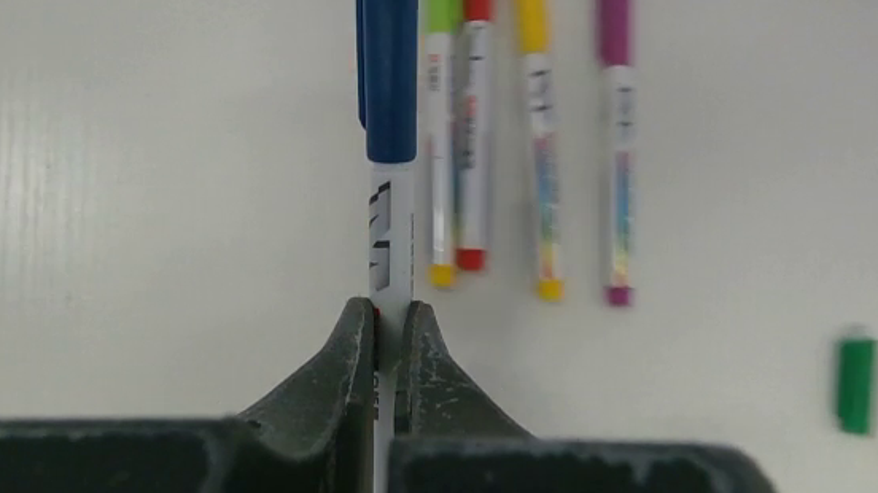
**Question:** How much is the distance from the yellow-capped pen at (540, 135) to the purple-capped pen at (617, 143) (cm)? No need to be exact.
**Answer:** Just about 3 cm.

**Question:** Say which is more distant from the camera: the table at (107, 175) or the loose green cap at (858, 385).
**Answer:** The loose green cap lies farther out.

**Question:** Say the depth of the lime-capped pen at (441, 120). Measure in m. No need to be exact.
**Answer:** Roughly 0.24 m.

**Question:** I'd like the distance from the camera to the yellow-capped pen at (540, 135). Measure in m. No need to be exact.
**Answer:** It's roughly 0.25 m from the lens.

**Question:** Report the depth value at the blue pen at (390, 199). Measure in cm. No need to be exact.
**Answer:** The depth is 13 cm.

